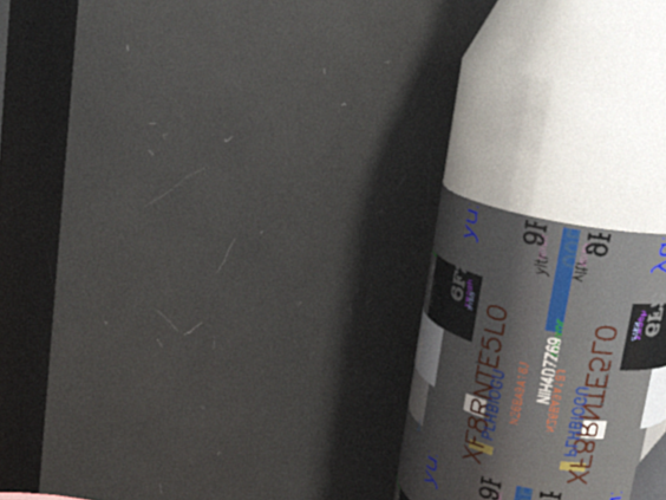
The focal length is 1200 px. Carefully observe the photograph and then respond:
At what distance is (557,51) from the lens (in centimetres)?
31.1

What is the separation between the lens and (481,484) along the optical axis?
0.33m

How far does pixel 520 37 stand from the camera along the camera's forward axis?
1.045 feet

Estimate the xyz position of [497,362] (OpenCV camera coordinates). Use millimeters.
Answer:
(45, 30, 327)

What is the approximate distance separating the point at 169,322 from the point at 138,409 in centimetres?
2.3

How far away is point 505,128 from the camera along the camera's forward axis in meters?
0.32

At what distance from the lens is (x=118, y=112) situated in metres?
0.28

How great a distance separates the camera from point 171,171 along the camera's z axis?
29.2 centimetres

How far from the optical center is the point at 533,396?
12.79 inches

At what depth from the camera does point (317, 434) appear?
35.9 cm

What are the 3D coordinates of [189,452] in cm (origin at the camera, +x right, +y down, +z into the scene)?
(-3.8, 5.4, 32.1)

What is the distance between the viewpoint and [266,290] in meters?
0.33

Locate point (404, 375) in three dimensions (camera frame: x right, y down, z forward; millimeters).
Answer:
(23, 40, 384)
